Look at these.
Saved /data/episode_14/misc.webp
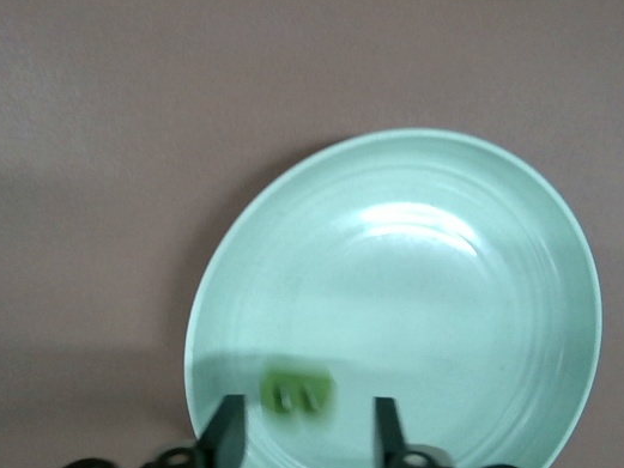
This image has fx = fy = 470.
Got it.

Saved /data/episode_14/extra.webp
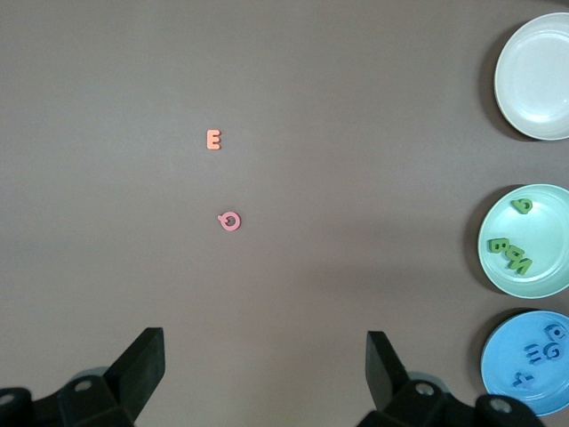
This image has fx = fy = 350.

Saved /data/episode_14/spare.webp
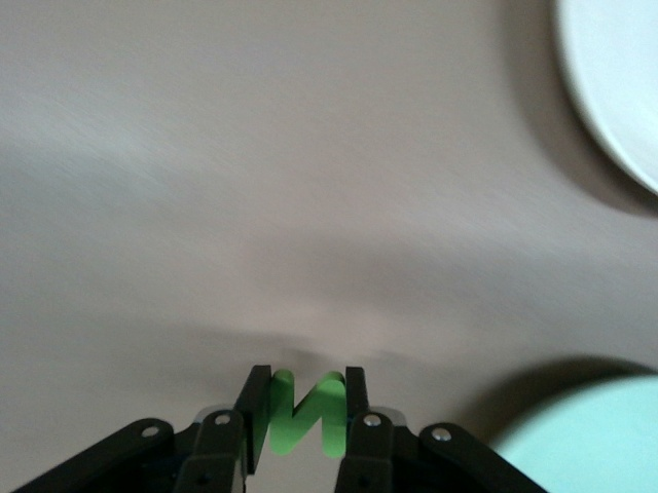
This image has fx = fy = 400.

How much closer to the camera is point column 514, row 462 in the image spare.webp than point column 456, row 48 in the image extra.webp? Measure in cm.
37.4cm
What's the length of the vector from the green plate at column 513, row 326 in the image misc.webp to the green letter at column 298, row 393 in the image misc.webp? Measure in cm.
11.4cm
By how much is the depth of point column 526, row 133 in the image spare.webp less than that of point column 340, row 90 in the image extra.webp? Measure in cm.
38.3cm
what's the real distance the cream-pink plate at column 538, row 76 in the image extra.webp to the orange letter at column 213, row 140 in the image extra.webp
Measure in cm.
55.1cm
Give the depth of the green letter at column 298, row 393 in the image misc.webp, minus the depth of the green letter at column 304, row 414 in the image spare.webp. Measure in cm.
6.3cm
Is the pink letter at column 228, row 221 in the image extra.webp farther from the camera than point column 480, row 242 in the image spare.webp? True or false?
true
